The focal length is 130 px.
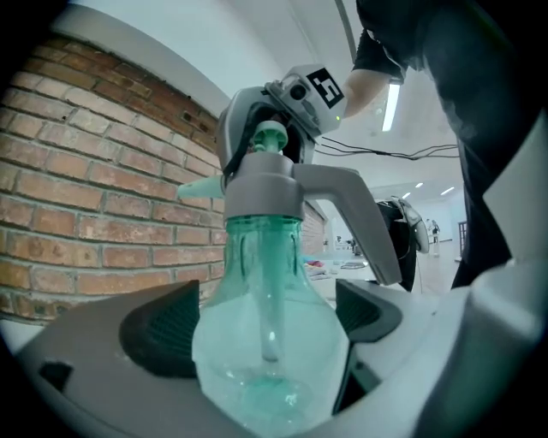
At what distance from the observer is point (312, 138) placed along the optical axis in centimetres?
15.2

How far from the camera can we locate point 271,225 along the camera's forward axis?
0.297ft

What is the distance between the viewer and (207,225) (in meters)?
0.402

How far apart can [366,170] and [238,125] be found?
3275mm

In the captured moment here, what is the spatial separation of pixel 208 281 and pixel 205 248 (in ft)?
0.353

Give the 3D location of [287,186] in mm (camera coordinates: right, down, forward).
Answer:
(10, -22, 84)

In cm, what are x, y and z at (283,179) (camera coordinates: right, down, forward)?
(0.8, -2.7, 8.5)

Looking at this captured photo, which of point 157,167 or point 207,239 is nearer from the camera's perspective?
point 157,167

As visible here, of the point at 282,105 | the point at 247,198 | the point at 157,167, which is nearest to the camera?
the point at 247,198

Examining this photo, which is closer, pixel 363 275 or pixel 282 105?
pixel 282 105

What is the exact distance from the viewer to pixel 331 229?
8.942 feet

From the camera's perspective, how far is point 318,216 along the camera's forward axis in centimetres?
229.1

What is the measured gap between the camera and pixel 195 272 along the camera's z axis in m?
0.338

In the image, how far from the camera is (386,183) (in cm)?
261.0

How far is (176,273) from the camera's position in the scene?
0.288 metres

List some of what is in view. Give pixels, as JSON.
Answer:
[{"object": "spray bottle", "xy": [265, 256]}]

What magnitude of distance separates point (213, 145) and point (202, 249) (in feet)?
1.281

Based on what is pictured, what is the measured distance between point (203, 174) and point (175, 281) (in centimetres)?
34.8
